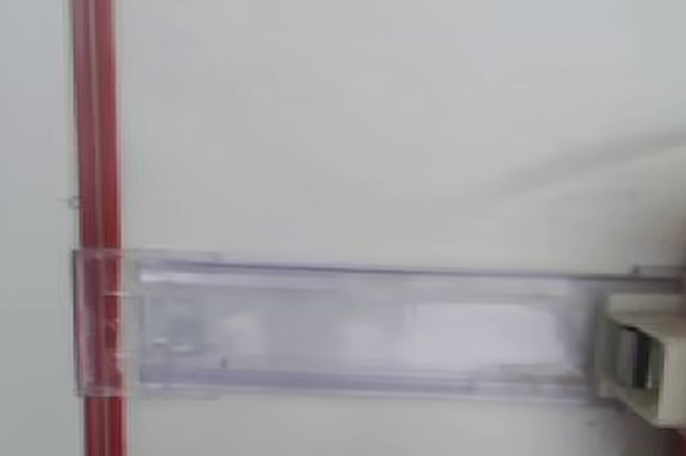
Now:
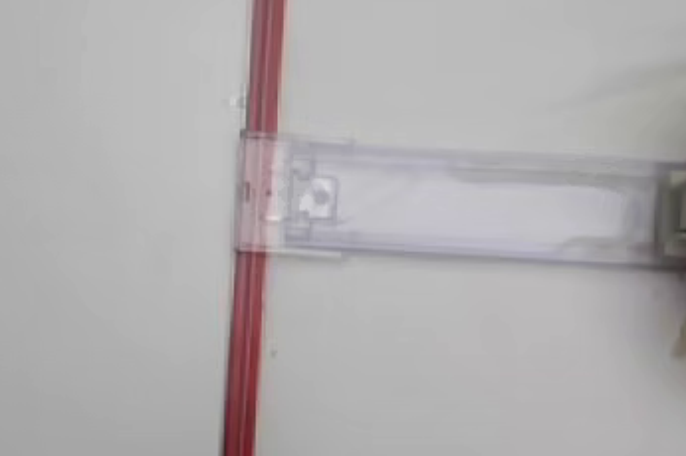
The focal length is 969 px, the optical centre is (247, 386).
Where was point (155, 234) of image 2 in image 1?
out of view
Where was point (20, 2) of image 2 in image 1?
out of view
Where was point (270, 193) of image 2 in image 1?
[118, 322]
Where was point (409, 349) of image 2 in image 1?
out of view
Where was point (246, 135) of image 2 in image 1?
[82, 254]
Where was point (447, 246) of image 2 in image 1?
[337, 378]
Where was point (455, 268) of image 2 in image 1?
[348, 402]
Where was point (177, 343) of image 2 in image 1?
out of view
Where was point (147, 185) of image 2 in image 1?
out of view
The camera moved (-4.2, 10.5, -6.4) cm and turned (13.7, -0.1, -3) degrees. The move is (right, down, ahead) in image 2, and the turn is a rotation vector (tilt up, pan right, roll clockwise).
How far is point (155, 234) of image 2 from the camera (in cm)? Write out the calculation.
Same point in image 1: out of view, so can't triangulate
Depth ~ 32.0 cm
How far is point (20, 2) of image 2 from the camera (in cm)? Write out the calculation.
Same point in image 1: out of view, so can't triangulate
Depth ~ 31.9 cm
